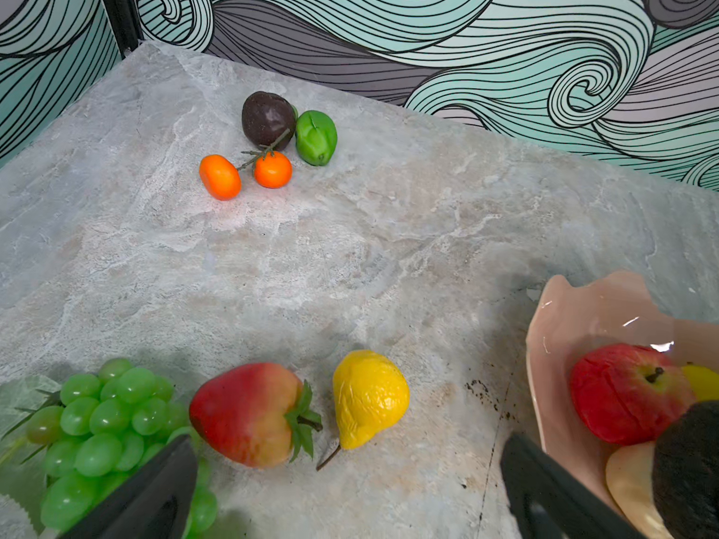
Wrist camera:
Q1. Sweeping the red fruit at pixel (633, 392) away from the dark purple fruit at pixel (268, 114) means moving it which way in the image, right or left?
A1. right

Q2. From the camera's view, which side of the yellow fruit at pixel (369, 381) faces away from the red fruit at pixel (633, 392), left or right, so a sideways reach there won't hit the red fruit at pixel (633, 392)?
A2. left

